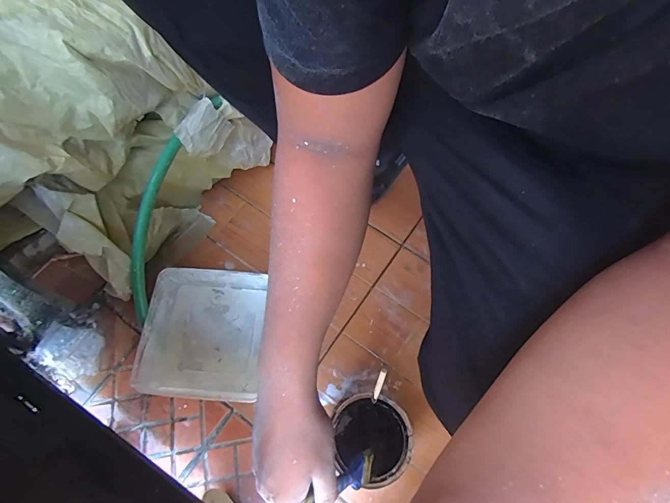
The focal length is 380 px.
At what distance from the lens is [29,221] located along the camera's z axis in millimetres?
577

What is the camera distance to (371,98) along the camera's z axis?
301 mm

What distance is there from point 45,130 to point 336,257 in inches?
17.25

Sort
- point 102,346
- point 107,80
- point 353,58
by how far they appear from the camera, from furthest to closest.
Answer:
point 102,346
point 107,80
point 353,58

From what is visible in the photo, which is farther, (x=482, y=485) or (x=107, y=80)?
(x=107, y=80)

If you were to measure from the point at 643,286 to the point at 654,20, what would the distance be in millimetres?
128

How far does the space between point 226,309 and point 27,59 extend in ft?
1.42

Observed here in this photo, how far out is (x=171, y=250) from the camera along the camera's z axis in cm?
70.2

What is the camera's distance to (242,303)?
2.187 feet

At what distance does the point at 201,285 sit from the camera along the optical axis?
0.67 metres

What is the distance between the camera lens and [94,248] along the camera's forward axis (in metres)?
0.53

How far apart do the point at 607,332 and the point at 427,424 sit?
1.552ft

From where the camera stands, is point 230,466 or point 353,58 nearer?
point 353,58

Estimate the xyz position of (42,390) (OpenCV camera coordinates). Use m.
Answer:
(-0.433, 0.206, 0.558)

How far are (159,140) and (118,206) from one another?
0.403 feet

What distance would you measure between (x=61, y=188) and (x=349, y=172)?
0.42m

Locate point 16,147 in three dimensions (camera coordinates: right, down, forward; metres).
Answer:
(-0.389, -0.127, 0.462)

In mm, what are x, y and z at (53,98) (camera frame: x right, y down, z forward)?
(-368, -200, 494)

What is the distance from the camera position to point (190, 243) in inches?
27.84

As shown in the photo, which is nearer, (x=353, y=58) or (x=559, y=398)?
(x=559, y=398)

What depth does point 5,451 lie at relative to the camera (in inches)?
18.53

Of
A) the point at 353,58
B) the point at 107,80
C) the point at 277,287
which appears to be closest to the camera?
the point at 353,58

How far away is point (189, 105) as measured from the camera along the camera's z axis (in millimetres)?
604
